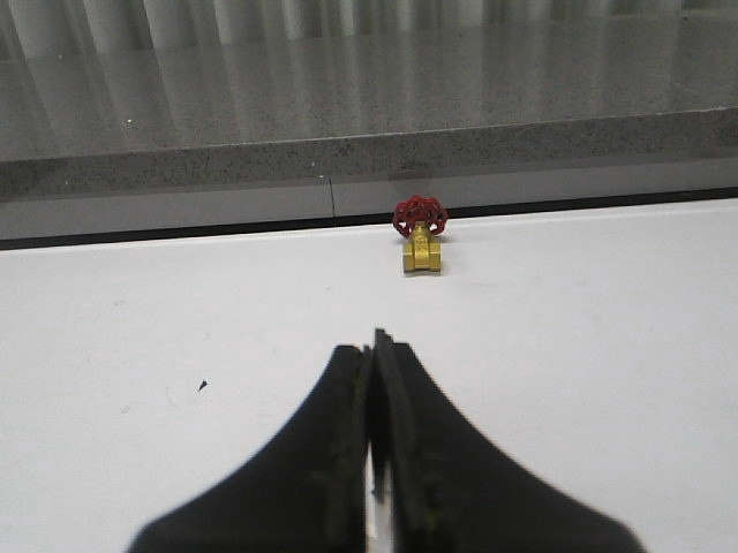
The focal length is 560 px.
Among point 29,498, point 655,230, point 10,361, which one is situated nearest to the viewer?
point 29,498

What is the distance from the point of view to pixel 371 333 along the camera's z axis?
435 mm

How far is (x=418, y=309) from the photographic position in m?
0.458

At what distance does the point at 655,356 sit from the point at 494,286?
0.133 metres

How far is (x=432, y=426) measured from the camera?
3.35 inches

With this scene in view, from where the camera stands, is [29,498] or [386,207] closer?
[29,498]

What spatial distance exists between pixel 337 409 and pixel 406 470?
2.0 cm

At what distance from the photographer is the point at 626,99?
0.567m

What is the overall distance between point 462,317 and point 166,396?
0.224 m

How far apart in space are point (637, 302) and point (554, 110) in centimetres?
21.9

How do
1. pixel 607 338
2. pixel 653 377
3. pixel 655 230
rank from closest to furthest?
1. pixel 653 377
2. pixel 607 338
3. pixel 655 230

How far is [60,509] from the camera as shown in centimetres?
31.9

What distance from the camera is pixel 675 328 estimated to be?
40.6 cm

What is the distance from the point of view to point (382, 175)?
0.569 metres

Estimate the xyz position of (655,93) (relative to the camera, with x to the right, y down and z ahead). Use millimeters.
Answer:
(289, -159, 577)

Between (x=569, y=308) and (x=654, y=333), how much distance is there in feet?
0.200

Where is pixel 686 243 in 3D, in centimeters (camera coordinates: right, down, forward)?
(27.8, -0.6, 50.1)

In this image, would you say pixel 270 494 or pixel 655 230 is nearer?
pixel 270 494

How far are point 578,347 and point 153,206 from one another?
42.9 cm

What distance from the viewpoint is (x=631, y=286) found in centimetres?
45.7

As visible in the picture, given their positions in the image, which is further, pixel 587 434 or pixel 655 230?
pixel 655 230

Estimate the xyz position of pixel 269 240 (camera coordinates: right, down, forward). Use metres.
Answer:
(-0.104, -0.011, 0.583)

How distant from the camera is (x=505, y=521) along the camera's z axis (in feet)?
0.201
